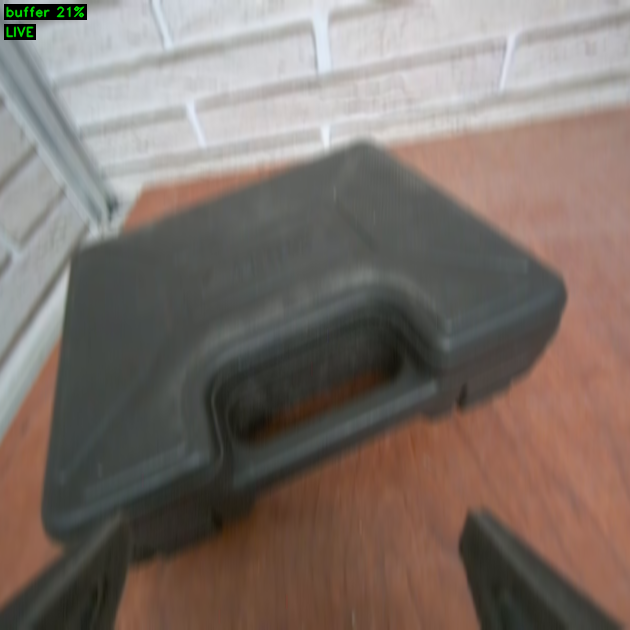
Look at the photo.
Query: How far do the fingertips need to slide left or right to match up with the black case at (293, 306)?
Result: left: 0.003 m
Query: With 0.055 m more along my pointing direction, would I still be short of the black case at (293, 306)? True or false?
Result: true
